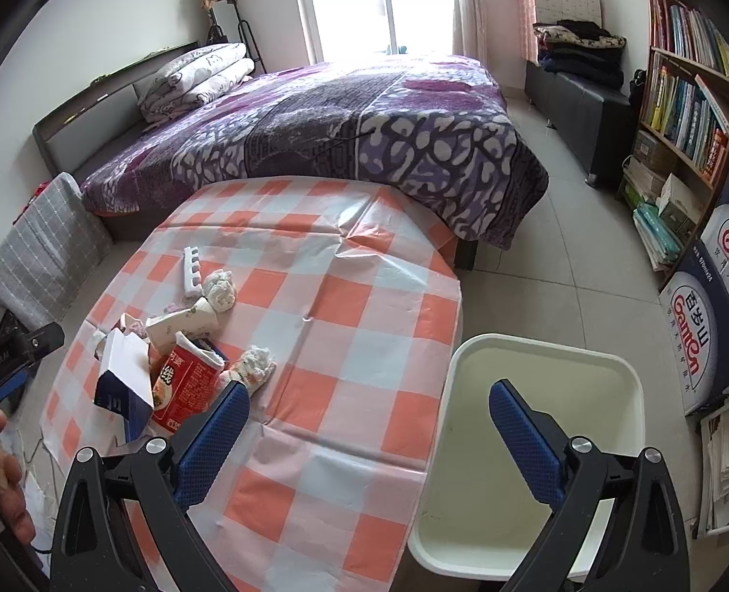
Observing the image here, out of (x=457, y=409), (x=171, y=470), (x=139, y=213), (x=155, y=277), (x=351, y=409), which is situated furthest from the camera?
(x=139, y=213)

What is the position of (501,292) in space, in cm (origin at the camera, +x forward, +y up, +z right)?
(61.8, 0.9, 30.9)

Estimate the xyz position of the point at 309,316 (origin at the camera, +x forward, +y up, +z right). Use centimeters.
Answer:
(31.0, -2.1, -5.8)

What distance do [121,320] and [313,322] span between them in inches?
9.54

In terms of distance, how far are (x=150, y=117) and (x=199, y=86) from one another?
0.442m

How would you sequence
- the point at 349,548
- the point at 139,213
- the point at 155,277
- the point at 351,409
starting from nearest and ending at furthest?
the point at 349,548, the point at 351,409, the point at 155,277, the point at 139,213

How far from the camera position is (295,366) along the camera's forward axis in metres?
0.277

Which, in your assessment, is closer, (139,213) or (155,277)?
(155,277)

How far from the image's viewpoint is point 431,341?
27.3 cm

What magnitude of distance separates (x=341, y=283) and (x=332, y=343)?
0.073m

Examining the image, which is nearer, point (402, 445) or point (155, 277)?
point (402, 445)

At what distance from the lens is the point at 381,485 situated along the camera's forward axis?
195mm

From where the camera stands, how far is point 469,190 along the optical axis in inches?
17.15

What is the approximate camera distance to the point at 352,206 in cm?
43.1

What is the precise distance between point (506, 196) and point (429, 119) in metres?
0.190

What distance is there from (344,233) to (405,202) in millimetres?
175

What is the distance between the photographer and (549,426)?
0.236 feet

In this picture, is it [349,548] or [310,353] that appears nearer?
[349,548]

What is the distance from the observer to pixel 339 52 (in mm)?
1942

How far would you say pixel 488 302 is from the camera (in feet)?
1.986

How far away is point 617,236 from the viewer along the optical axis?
685 millimetres

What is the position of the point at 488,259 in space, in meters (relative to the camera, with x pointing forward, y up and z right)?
(0.685, 0.092, 0.306)

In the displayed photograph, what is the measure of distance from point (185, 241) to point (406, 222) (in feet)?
1.231
